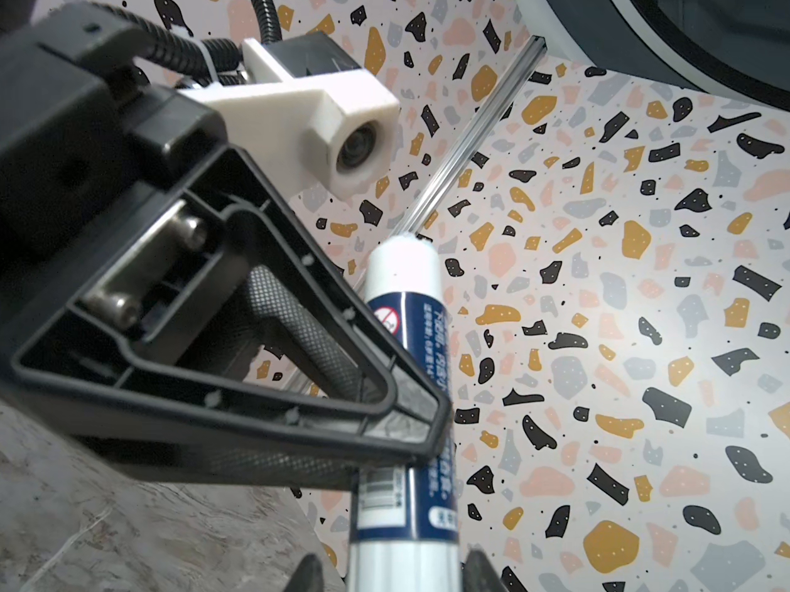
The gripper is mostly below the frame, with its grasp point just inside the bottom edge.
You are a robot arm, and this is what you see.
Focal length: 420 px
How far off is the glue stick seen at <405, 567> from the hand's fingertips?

Estimated at 0.013 m.

